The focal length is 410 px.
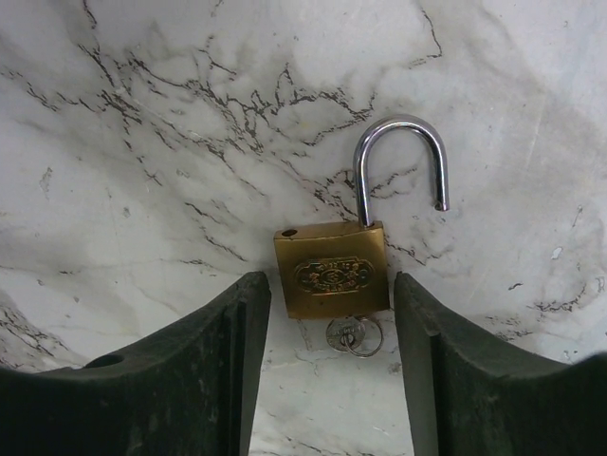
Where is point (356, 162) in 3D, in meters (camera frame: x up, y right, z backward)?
(0.021, 0.018, -0.135)

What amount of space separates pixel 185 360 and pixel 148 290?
9.4 centimetres

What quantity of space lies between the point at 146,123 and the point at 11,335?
11.3 centimetres

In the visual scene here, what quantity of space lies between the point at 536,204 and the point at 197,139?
116mm

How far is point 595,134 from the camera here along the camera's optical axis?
12.2 cm

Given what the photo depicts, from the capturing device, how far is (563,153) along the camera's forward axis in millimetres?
125

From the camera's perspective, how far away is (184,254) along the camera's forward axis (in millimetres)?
158

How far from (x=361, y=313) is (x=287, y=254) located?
1.32 inches

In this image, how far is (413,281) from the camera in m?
0.129

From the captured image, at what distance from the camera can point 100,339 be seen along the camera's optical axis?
17.7 centimetres

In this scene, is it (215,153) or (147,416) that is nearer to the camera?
(147,416)

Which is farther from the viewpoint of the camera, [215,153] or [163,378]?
[215,153]

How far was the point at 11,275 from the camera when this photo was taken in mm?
172

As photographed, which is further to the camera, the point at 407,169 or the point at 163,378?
the point at 407,169

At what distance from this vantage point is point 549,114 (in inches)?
4.81

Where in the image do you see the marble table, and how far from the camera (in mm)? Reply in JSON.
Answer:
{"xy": [130, 114], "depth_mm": 143}

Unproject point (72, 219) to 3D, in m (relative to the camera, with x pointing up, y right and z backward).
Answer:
(0.003, -0.084, -0.159)

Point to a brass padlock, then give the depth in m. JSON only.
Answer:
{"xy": [331, 271], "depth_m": 0.140}

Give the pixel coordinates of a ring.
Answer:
(353,335)

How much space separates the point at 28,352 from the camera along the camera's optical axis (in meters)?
0.185
